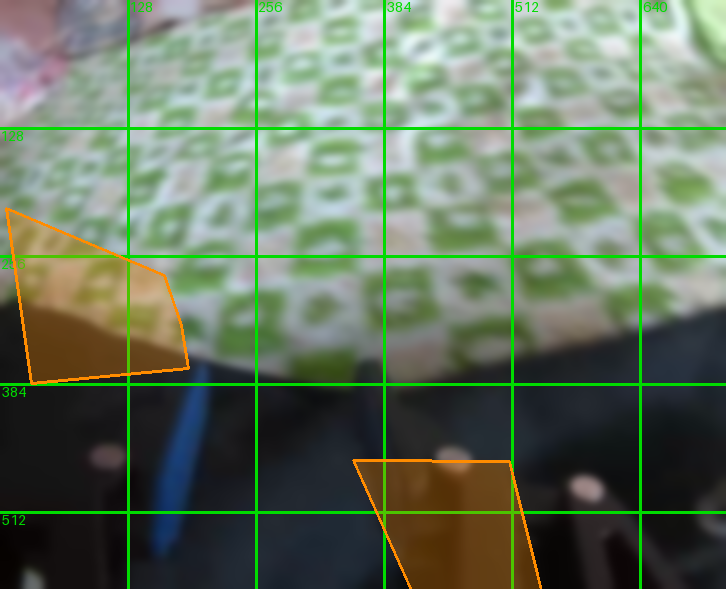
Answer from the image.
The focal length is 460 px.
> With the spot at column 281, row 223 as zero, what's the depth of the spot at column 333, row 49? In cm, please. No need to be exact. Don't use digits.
twelve centimetres
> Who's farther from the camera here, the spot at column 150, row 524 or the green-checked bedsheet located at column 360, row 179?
the green-checked bedsheet located at column 360, row 179
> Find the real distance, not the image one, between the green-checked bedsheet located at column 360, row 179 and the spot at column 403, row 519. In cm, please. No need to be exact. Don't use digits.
twenty-seven centimetres
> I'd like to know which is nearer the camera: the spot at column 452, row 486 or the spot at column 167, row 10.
the spot at column 452, row 486
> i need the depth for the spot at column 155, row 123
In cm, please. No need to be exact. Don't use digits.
forty centimetres
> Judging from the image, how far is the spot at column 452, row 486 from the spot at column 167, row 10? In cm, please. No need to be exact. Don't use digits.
sixty-one centimetres
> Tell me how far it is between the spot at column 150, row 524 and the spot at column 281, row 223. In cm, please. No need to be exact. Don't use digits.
twenty-five centimetres
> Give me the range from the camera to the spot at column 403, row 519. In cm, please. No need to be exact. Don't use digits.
seven centimetres
